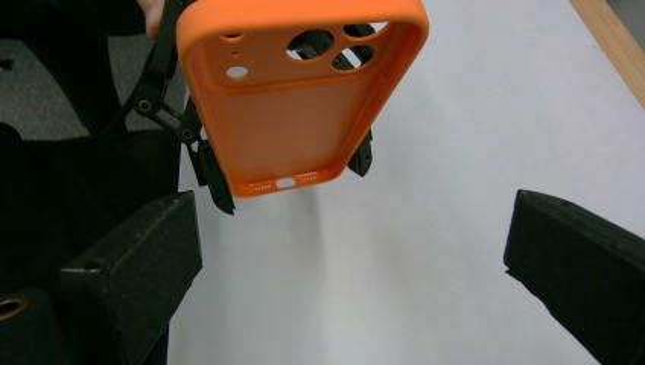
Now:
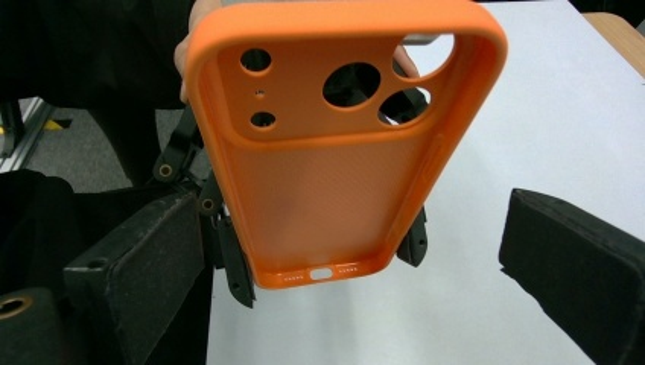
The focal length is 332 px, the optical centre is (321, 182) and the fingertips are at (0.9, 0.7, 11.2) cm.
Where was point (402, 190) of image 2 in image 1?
[351, 119]
